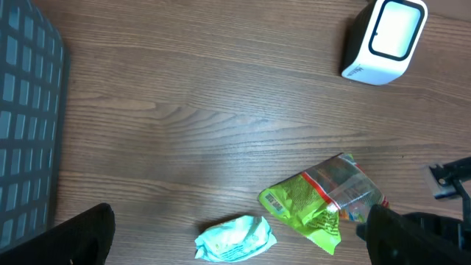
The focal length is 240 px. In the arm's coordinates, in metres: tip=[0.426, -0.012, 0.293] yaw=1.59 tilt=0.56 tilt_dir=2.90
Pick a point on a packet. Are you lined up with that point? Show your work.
Packet: pixel (329, 193)
Where the gripper would land: (206, 169)
Offset right in the image ~ 0.195 m
Offset up in the image ~ -0.038 m
Image right, in the arm's axes = (cos(yaw), sin(yaw)) = (cos(1.59), sin(1.59)) = (-0.019, 1.000)
Image up, in the arm's axes = (-sin(yaw), cos(yaw)) = (-1.000, -0.019)
Move = offset right * image right + offset up * image up = 0.195 * (-0.019, 1.000) + (-0.038) * (-1.000, -0.019) = (0.034, 0.196) m
New position = tip + move = (0.426, -0.012) + (0.034, 0.196) = (0.460, 0.184) m
Length of the move = sqrt(0.034**2 + 0.196**2) = 0.199 m
Lined up (within 0.02 m)? 0.199 >= 0.02, so no
